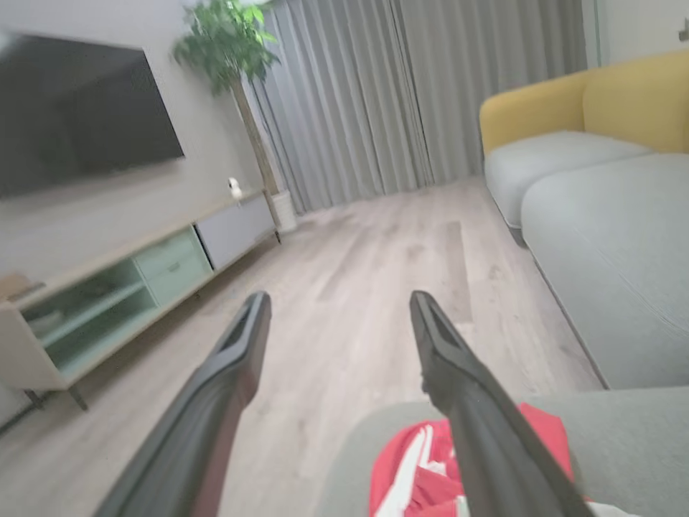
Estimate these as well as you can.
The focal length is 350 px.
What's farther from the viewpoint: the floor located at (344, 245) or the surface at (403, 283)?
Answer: the floor located at (344, 245)
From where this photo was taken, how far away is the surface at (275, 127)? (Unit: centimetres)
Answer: 382.2 cm
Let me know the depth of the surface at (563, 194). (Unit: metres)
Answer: 1.136 m
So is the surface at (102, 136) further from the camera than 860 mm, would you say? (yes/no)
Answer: yes
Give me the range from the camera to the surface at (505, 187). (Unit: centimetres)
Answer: 168.5 cm
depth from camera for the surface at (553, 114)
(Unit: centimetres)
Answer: 236.0 cm
